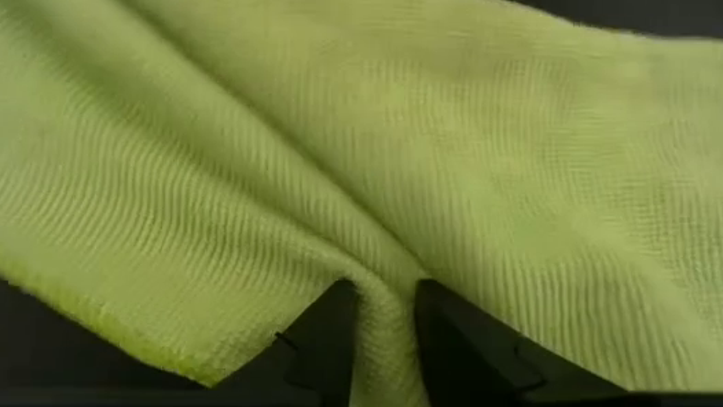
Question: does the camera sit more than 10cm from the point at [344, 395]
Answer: No.

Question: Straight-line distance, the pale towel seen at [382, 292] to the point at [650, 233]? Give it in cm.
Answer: About 7.5cm.

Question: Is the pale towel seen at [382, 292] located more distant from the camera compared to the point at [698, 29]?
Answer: No.

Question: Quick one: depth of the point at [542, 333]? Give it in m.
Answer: About 0.103m.

